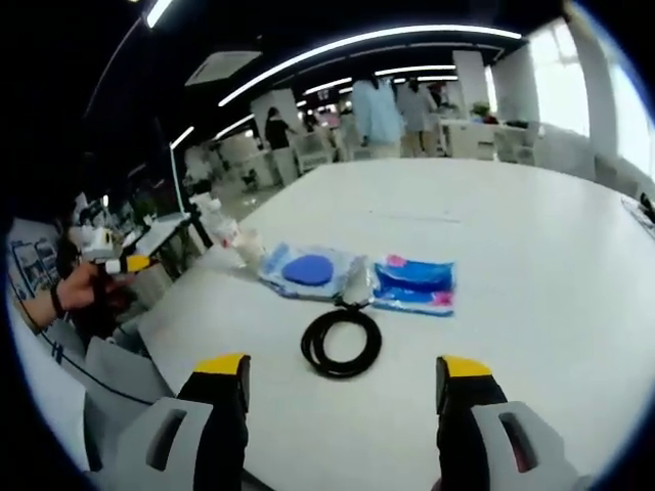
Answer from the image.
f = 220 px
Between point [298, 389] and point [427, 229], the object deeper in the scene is point [427, 229].
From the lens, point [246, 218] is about 79 cm away.
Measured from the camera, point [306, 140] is 259 cm away.
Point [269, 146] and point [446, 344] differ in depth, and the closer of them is point [446, 344].
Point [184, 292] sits 48 cm from the camera.
